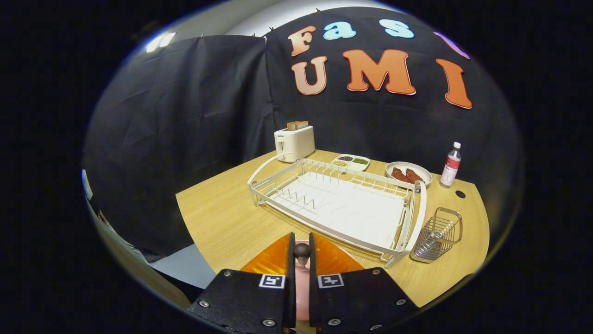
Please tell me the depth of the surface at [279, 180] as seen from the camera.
0.517 meters
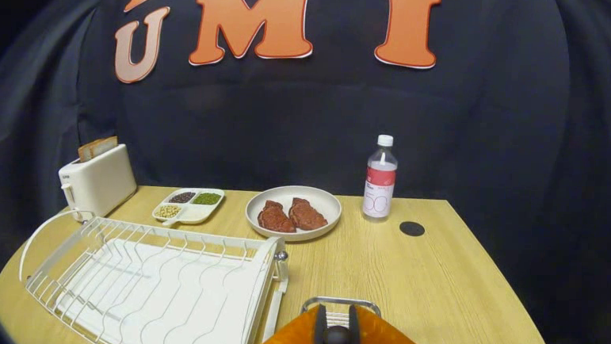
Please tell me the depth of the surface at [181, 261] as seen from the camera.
0.362 meters
